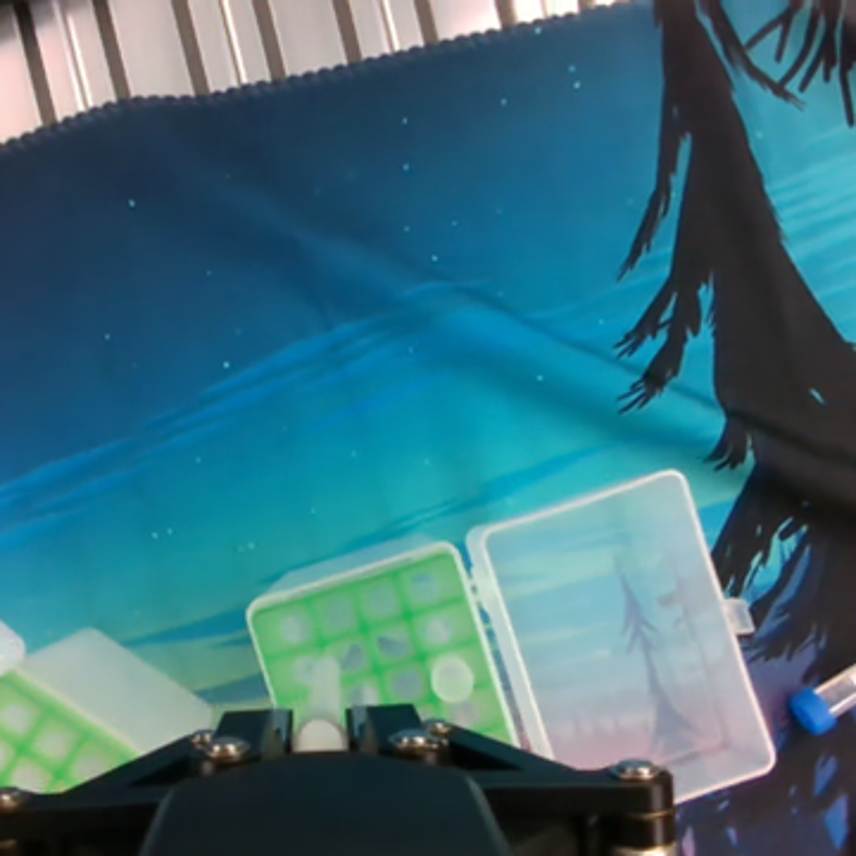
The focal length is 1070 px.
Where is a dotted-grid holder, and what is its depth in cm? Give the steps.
Pixel: (386, 617)
Opposite edges: (274, 701), (483, 640)
Apparent size = sqrt((483 - 274)^2 + (701 - 640)^2) = 218 px
Physical size ≈ 8.5 cm
Depth = focal length * physical size / apparent size = 1070 * 8.5 / 218 = 41.7 cm
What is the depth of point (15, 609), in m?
0.55
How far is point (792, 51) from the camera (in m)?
0.55
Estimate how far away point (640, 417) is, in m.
0.54
